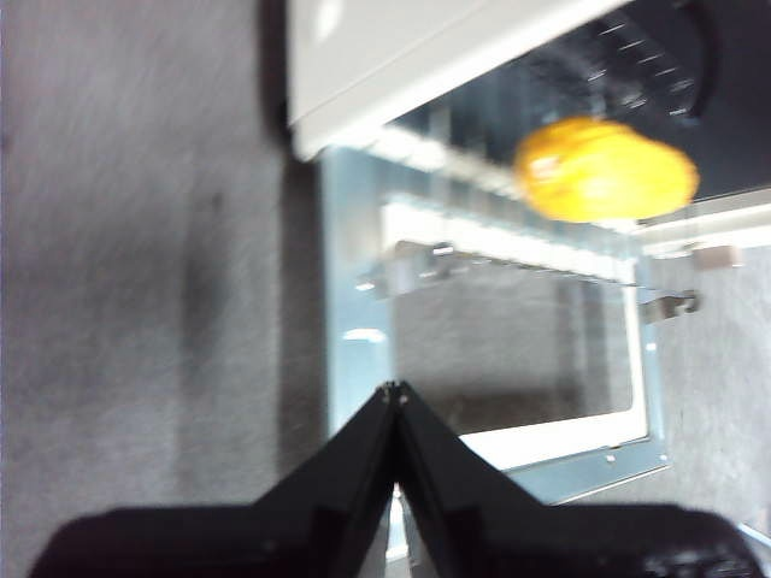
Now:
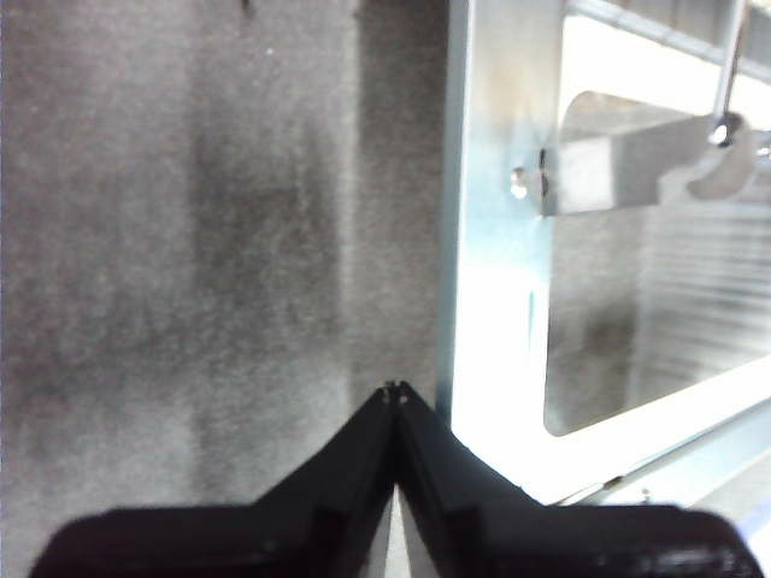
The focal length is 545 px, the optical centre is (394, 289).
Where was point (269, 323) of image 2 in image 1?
[223, 373]
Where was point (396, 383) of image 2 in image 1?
on the gripper
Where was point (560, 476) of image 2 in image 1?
hidden
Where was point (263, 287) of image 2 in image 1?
[220, 350]
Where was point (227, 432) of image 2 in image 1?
[194, 442]
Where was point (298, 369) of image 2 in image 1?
[240, 405]
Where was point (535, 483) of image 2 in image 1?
hidden
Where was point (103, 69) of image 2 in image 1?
[142, 228]
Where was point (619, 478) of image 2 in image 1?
hidden
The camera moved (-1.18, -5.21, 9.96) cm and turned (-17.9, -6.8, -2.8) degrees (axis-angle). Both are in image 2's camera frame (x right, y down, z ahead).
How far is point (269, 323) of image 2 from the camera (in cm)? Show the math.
Same point in image 1: (223, 373)
Lens distortion: small
Corrected for the turn = (223, 373) rotated by (17.9, 6.8, 2.8) degrees = (292, 195)
Shift in y = 195 - 323 = -128 px
Pixels from centre = 195 - 289 = -94 px
Depth = (focal length * move down - pixels from centre * move ahead) / shift = (545 * (-5.21) - (-94) * 9.96) / (-128) = (-2839.45 - (-936.24)) / (-128) = -1903.21 / (-128) = 14.9 cm
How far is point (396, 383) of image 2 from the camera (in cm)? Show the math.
Same point in image 1: it moves with the camera, so can't triangulate
Depth ~ 12.8 cm
